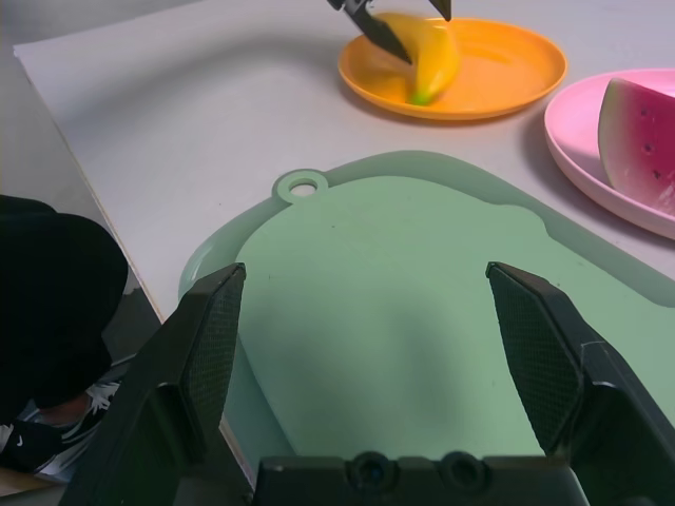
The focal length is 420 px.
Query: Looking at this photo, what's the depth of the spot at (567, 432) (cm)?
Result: Approximately 8.3 cm.
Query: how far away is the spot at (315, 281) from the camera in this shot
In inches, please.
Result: Approximately 9.2 in.
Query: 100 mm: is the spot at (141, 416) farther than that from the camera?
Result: No.
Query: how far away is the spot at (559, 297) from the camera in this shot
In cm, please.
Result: Approximately 9.7 cm.
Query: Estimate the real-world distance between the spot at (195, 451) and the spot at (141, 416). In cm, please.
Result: Approximately 2.1 cm.
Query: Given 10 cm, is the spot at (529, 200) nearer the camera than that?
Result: No.
